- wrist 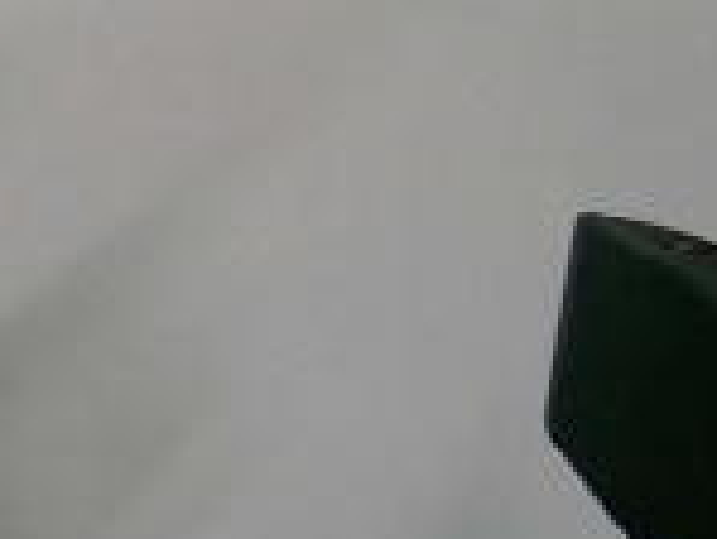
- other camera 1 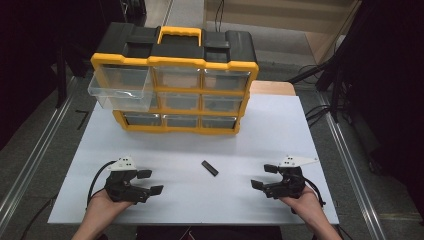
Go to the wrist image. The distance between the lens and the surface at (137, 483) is 13.6 centimetres.
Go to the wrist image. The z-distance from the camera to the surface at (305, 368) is 16.1 centimetres.
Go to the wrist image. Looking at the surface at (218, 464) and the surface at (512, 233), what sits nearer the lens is the surface at (218, 464).
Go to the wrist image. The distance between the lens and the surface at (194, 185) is 16.7 centimetres.
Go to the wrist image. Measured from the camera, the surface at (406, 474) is 16.1 centimetres away.
